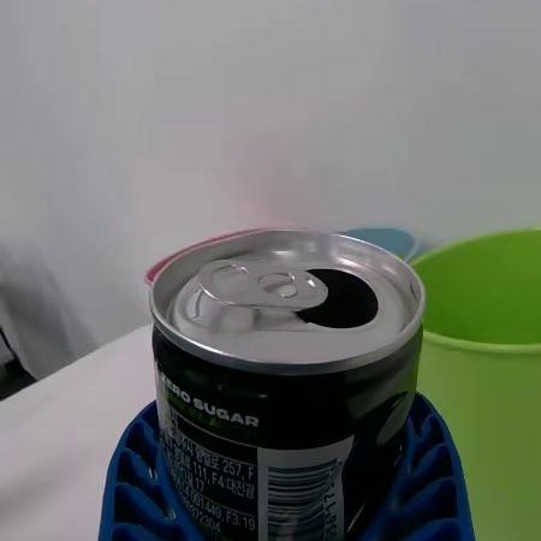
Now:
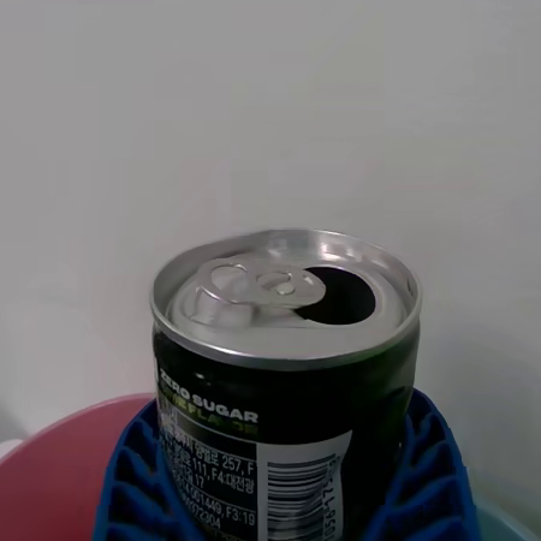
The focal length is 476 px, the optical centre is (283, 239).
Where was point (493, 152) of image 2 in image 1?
[388, 70]
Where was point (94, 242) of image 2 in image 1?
[229, 149]
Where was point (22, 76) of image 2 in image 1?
[199, 63]
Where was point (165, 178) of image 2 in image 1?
[267, 104]
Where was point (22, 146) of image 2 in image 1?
[194, 101]
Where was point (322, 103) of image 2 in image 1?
[331, 59]
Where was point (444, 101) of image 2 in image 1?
[371, 53]
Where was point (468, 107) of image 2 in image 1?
[379, 54]
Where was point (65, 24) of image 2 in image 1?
[225, 36]
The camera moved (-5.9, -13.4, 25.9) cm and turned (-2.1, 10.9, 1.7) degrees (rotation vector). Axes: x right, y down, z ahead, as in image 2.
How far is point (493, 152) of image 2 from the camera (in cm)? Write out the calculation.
Match in image 1: (388, 70)
Lens distortion: small
Without the rotation = (388, 70) rotated by (2.1, -10.9, -1.7) degrees = (291, 52)
Shift in x = 291 - 493 = -202 px
Pixels from centre = 291 - 283 = 8 px
Depth = (focal length * move right - pixels from centre * move ahead) / shift = (476 * (-5.9) - 8 * 25.9) / (-202) = (-2808.4 - 207.2) / (-202) = -3015.6 / (-202) = 14.9 cm
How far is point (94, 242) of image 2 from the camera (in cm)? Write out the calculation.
Match in image 1: (229, 149)
Lens distortion: small
Without the rotation = (229, 149) rotated by (2.1, -10.9, -1.7) degrees = (130, 130)
Shift in y = 130 - 242 = -112 px
Pixels from centre = 130 - 239 = -109 px
Depth = (focal length * move down - pixels from centre * move ahead) / shift = (476 * (-13.4) - (-109) * 25.9) / (-112) = (-6378.4 - (-2823.1)) / (-112) = -3555.3 / (-112) = 31.7 cm
